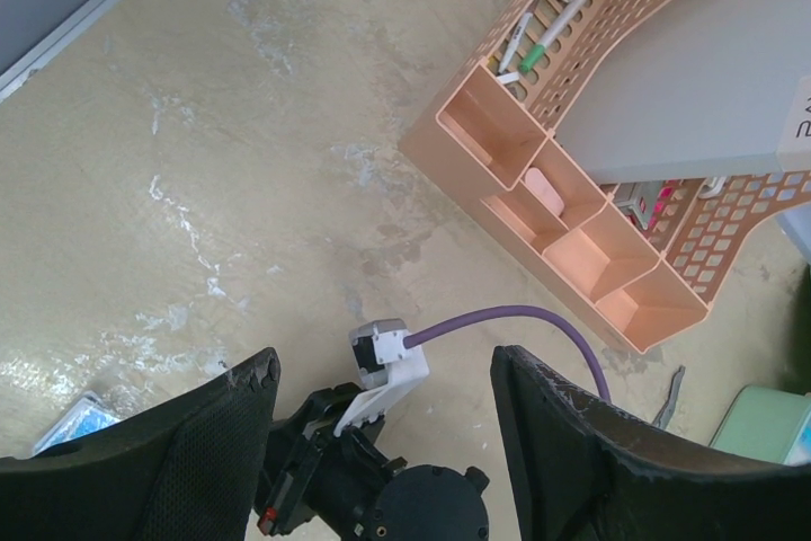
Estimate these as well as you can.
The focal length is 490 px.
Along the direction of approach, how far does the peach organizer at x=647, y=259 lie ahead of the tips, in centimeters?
23.4
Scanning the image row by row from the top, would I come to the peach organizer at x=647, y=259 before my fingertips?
yes
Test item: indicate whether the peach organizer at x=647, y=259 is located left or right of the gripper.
right
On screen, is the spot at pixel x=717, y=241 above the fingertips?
yes
